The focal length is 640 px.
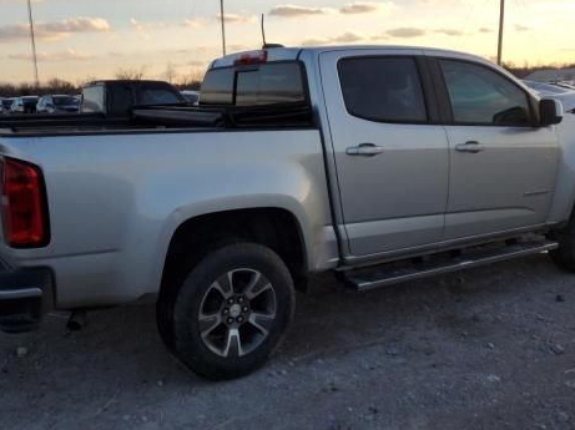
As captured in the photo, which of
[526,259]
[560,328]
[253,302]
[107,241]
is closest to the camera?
[107,241]

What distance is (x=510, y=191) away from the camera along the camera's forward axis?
4926mm

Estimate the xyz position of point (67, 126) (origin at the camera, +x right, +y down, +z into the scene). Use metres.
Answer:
(-1.70, -0.69, 4.86)

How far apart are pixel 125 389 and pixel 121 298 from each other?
2.22 ft

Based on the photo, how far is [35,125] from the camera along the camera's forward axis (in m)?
4.47

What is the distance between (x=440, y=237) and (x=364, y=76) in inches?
49.8

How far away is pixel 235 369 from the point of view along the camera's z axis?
3.71m

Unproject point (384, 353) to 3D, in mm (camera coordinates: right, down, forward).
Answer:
(625, 893, 4149)

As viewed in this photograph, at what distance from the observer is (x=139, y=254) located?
10.7 feet

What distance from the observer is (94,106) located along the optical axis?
12.8m

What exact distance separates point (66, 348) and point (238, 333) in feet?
4.20

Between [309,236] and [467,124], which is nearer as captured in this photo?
[309,236]

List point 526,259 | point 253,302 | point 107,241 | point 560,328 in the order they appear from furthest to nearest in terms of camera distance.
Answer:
point 526,259 > point 560,328 > point 253,302 > point 107,241

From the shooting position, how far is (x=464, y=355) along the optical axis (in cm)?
410

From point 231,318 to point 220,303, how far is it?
12cm

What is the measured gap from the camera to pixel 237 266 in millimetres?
3612

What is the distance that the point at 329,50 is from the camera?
4176 mm

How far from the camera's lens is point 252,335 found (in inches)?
150

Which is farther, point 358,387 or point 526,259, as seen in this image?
point 526,259

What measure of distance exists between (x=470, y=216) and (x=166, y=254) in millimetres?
2376

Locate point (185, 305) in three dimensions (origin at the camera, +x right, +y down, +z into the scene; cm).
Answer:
(-56, 50, 348)

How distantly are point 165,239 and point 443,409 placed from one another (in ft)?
5.67

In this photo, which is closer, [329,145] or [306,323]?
[329,145]
